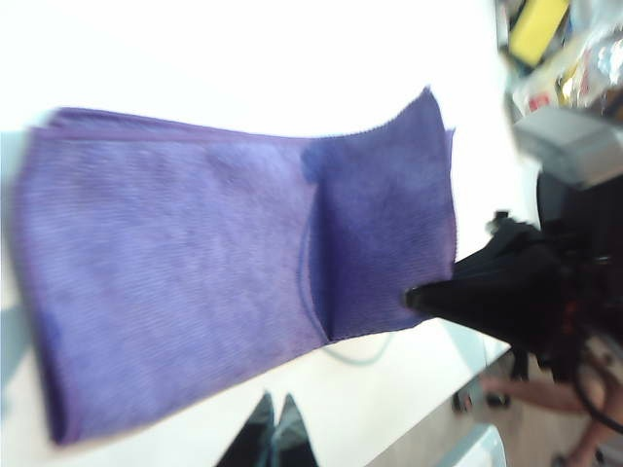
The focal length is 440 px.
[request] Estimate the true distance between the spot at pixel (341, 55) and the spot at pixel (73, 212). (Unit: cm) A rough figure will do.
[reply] 27
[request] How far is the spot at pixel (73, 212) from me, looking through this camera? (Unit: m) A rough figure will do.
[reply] 0.19
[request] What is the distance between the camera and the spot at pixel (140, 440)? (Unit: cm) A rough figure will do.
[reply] 22
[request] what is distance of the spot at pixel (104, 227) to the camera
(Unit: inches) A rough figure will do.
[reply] 8
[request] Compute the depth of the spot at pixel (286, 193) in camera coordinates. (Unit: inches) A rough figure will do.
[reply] 12
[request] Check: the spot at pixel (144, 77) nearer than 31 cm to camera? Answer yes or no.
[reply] Yes.
